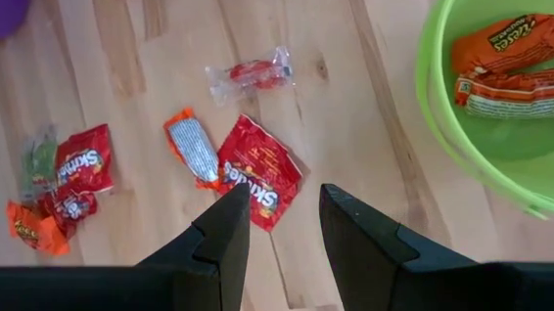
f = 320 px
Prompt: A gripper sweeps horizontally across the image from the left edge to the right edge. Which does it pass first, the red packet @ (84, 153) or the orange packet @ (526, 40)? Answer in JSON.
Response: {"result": "the red packet"}

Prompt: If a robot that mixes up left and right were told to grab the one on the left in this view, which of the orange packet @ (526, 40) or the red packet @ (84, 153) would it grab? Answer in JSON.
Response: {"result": "the orange packet"}

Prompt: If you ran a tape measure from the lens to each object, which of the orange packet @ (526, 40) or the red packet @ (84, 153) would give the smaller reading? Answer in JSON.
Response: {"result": "the orange packet"}

